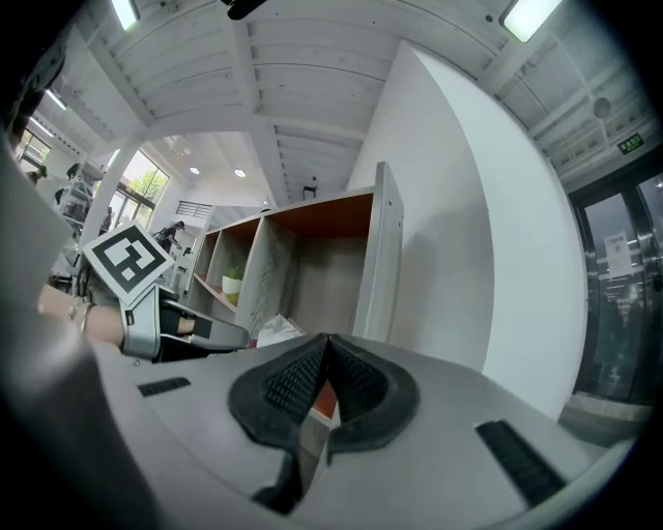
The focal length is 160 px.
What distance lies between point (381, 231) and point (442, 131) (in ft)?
1.057

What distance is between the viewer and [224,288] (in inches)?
16.32

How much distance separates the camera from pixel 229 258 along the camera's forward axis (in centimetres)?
52.2

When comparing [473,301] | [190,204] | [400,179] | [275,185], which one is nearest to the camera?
[473,301]

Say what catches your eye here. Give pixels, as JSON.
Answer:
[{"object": "pack", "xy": [272, 332]}]

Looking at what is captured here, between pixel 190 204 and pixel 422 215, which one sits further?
pixel 190 204

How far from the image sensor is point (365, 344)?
0.093 meters

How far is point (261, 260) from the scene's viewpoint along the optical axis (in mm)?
320

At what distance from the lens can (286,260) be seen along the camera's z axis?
0.376m

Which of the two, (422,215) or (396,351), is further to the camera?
(422,215)

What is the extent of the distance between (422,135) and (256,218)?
494 mm

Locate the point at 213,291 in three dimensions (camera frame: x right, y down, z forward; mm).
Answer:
(-351, 92, 396)

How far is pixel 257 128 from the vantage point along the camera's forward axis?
1.421 metres

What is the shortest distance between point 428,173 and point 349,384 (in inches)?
15.91

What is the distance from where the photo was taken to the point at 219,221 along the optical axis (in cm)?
380.5

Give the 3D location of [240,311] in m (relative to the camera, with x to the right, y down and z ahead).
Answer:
(-0.185, 0.102, 0.282)

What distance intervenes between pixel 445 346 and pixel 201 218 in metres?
5.541

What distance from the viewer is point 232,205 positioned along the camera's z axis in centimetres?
397.2
